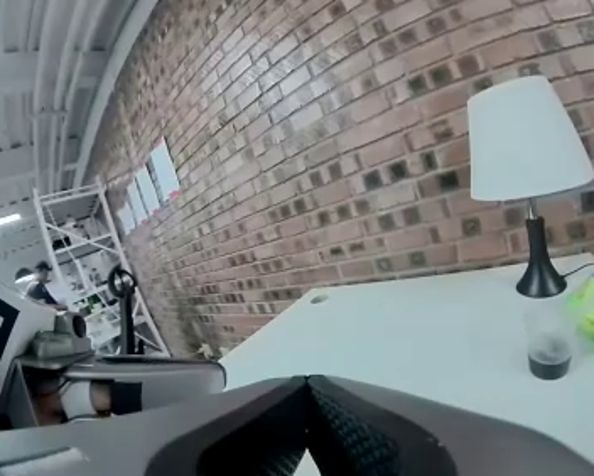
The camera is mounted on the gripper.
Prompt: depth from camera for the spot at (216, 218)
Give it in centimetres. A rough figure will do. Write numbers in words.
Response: one hundred ten centimetres

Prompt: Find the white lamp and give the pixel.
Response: (534, 149)

